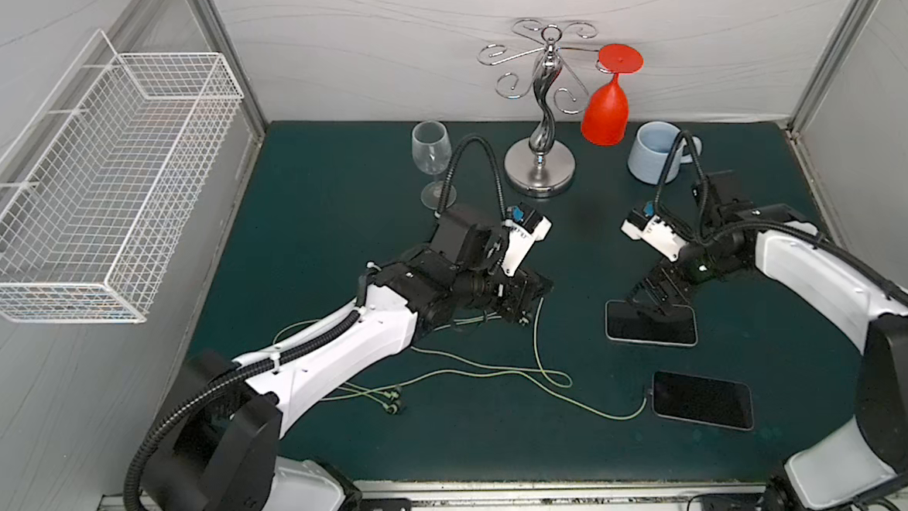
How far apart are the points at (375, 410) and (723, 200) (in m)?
0.588
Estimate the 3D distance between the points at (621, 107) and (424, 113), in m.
0.468
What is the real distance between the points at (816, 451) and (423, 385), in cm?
53.6
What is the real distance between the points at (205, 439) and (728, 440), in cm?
70.5
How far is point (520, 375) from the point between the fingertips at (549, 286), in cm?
17.4
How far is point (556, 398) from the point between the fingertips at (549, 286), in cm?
19.1
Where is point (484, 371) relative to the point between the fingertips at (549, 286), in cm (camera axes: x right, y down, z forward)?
-9.9, 14.8, 7.2
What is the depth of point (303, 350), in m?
0.482
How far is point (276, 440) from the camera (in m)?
0.432
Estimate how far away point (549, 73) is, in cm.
95.5
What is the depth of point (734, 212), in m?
0.692
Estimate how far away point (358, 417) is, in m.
0.857
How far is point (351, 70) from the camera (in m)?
1.164
